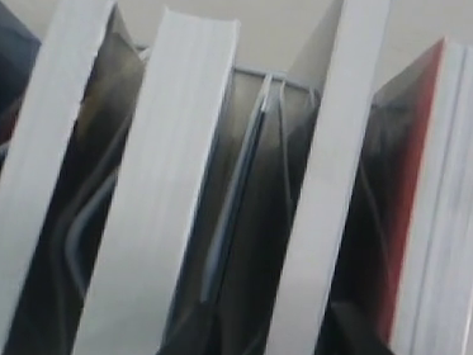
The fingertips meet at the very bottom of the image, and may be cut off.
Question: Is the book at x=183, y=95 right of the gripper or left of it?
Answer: left

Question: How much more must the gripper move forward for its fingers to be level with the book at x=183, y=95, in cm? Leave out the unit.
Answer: 3.3

